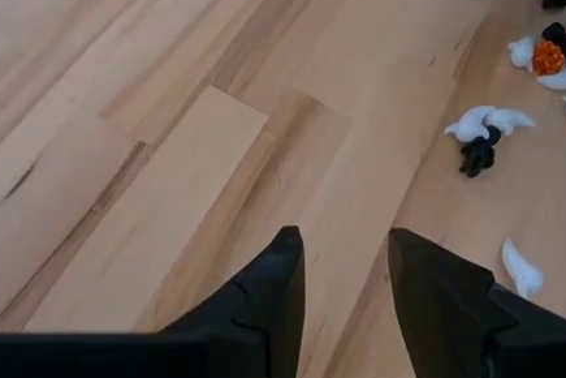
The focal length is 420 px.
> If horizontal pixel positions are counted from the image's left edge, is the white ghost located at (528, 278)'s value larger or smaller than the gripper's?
larger
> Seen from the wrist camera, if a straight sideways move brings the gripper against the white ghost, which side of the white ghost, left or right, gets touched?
left
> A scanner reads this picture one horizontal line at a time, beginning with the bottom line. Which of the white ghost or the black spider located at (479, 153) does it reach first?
the white ghost
